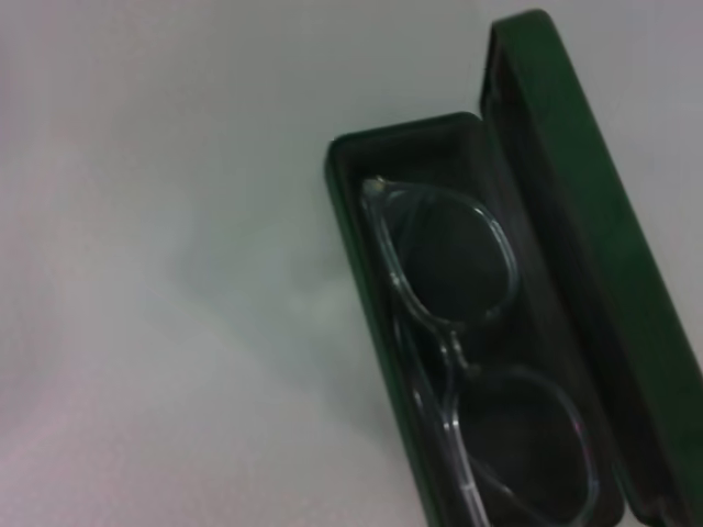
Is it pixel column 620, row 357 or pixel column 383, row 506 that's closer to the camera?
pixel column 620, row 357
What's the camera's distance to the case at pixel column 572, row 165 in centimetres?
19.1 cm
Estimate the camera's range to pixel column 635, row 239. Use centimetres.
18.7 cm
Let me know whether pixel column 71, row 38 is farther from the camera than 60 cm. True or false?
false
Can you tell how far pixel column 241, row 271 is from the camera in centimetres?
25.3 cm
